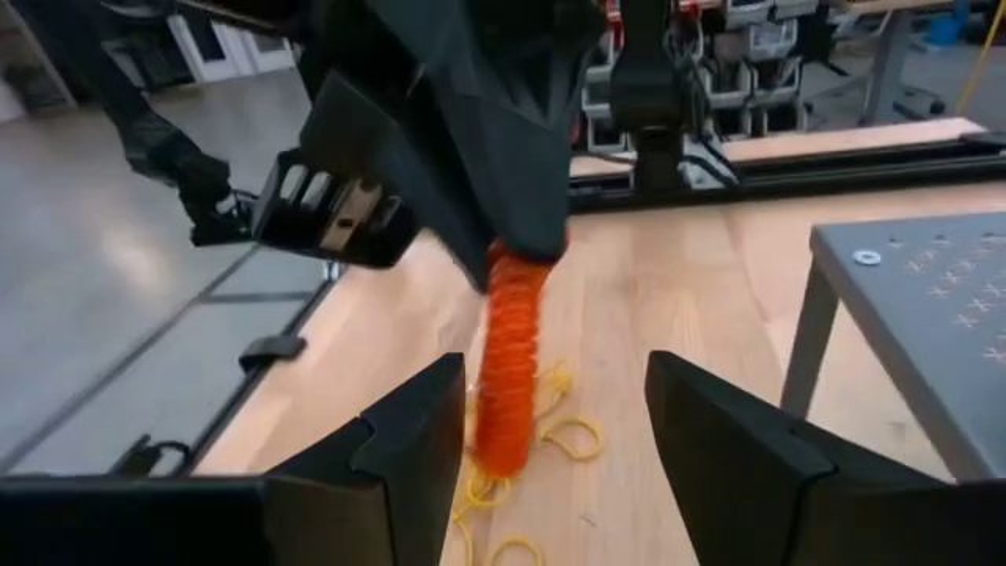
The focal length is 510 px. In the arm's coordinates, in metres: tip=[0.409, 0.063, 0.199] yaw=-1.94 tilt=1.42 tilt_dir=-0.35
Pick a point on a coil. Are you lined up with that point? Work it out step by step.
Coil: pixel (511, 370)
Spot straight below the gripper: (554, 372)
Gap right in the image ≈ -0.008 m
Gap up in the image ≈ -0.005 m
Image right, in the arm's axes = (cos(yaw), sin(yaw)) = (cos(-1.94), sin(-1.94)) = (-0.361, -0.933)
Image up, in the arm's axes = (-sin(yaw), cos(yaw)) = (0.933, -0.361)
Move = gap right × image right + gap up × image up = -0.008 × (-0.361, -0.933) + (-0.005) × (0.933, -0.361) = (-0.002, 0.009) m
Target = tip + move = (0.409, 0.063) + (-0.002, 0.009) = (0.407, 0.072) m
Distance to move = √((-0.002)² + 0.009²) = 0.009 m
Lined up (within 0.02 m)? 0.009 < 0.02, so yes
